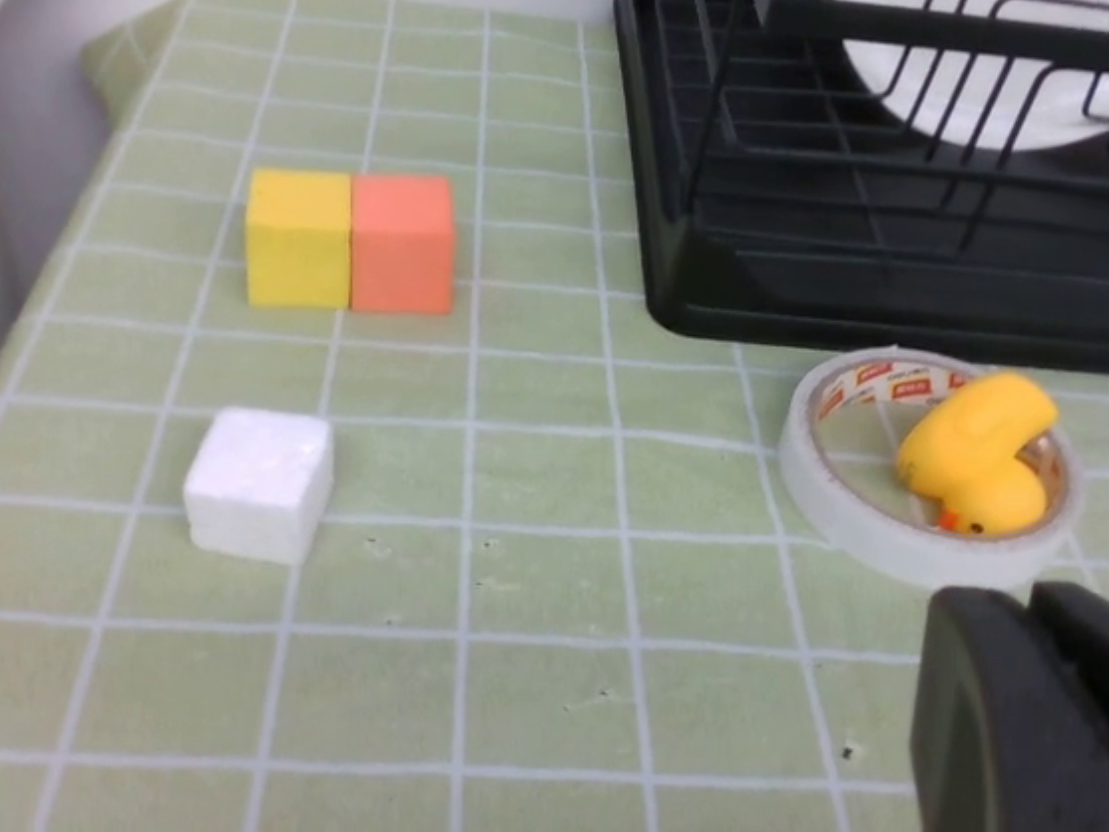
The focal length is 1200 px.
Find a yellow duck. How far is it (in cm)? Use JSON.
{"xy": [974, 456], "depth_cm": 38.1}
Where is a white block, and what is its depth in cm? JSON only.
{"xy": [259, 480], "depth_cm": 35.0}
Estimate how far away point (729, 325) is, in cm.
46.0
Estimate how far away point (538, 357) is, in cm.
44.8
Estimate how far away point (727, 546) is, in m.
0.383
